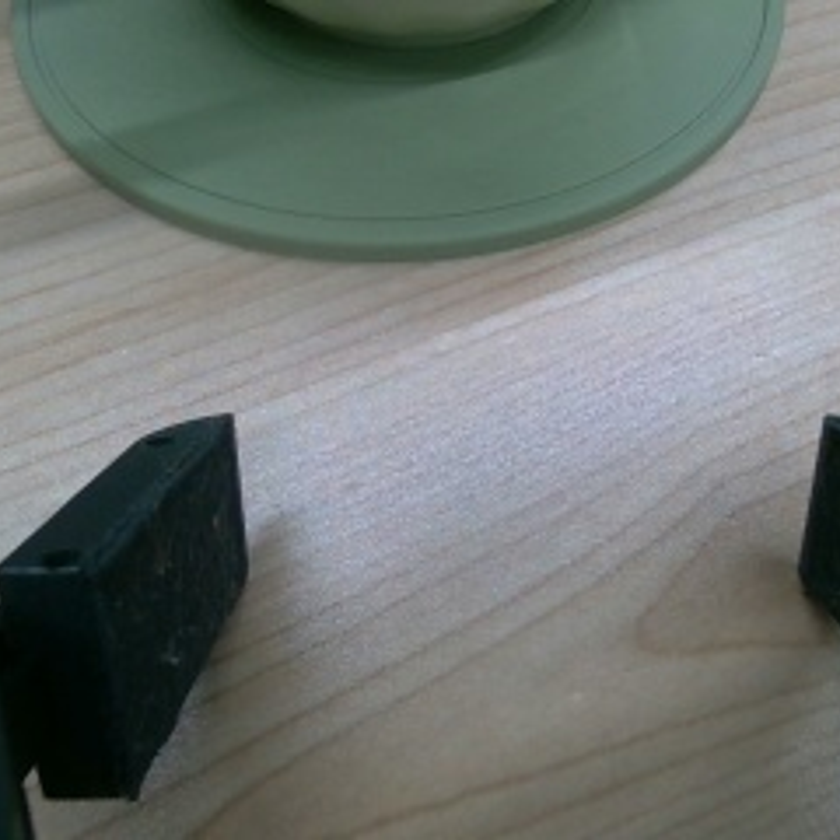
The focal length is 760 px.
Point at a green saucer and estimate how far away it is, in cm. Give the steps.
Position in the image: (302, 141)
Opposite edges: (50, 129), (733, 129)
Apparent span = 733 - 50 = 683 px
Actual span ≈ 12.4 cm
Depth = focal length * actual span / apparent span = 760 * 12.4 / 683 = 13.8 cm
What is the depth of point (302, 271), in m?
0.127
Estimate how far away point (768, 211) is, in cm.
13.3
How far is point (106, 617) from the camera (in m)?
0.062
